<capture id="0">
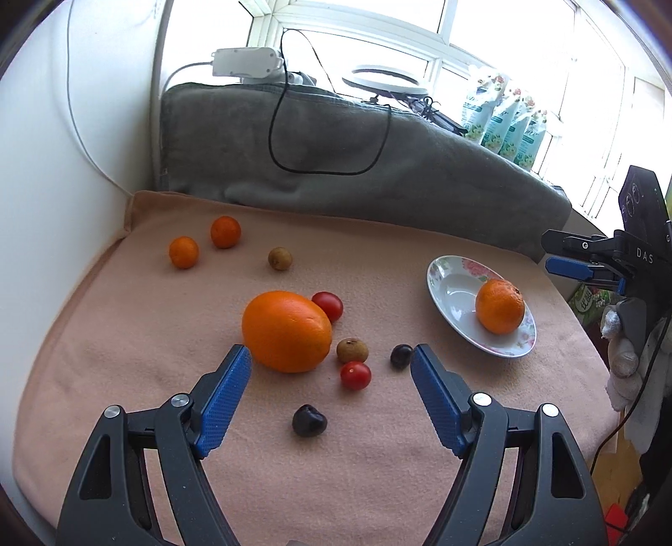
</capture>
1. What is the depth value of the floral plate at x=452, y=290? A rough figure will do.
Roughly 33cm
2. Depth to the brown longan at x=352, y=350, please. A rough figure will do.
Roughly 22cm
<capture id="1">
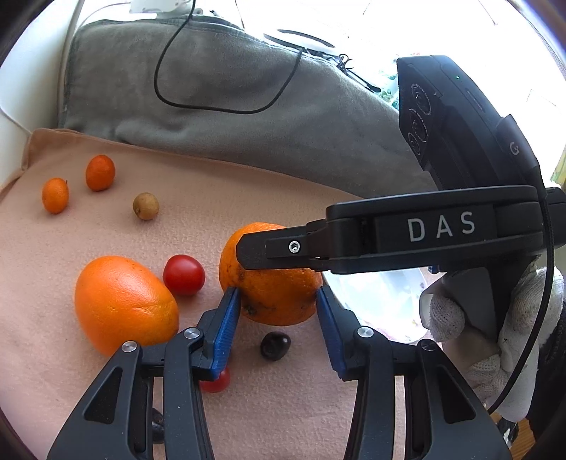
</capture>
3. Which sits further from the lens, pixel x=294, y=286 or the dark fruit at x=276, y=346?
The dark fruit at x=276, y=346
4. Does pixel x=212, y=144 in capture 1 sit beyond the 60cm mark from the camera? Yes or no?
No
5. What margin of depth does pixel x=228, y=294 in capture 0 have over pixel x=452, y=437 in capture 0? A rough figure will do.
Roughly 19cm
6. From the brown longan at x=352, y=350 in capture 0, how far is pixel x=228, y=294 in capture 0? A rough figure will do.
Roughly 14cm
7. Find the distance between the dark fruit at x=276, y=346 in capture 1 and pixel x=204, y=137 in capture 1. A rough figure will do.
Roughly 25cm
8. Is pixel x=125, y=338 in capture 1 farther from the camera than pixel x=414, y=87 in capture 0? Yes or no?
No
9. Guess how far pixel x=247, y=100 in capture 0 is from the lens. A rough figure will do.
Roughly 28cm
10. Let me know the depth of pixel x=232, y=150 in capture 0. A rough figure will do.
Roughly 33cm
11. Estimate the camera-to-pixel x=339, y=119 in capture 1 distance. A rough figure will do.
Roughly 26cm
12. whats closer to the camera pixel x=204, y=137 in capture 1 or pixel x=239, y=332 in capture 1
Pixel x=239, y=332 in capture 1
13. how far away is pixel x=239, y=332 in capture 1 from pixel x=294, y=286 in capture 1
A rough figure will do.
Roughly 7cm
